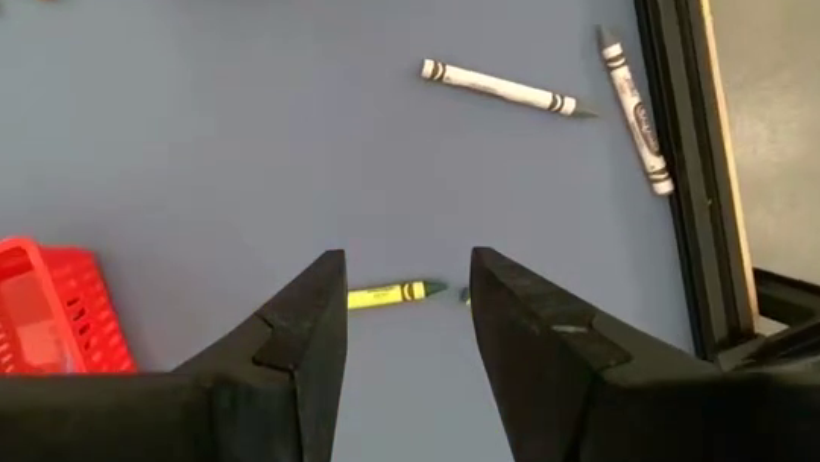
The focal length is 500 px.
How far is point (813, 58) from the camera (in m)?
0.387
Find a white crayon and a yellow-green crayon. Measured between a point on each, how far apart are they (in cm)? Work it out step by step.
White crayon: pixel (615, 61), depth: about 24.0 cm
Yellow-green crayon: pixel (403, 292), depth: about 25.2 cm
Difference across the image: about 15.4 cm
Depth difference = 25.2 - 24.0 = 1.2 cm
Straight-line distance = sqrt(difference across the image^2 + depth difference^2) = sqrt(15.4^2 + 1.2^2) = 15.4 cm
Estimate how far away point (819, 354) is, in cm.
22.5
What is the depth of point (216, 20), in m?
0.247
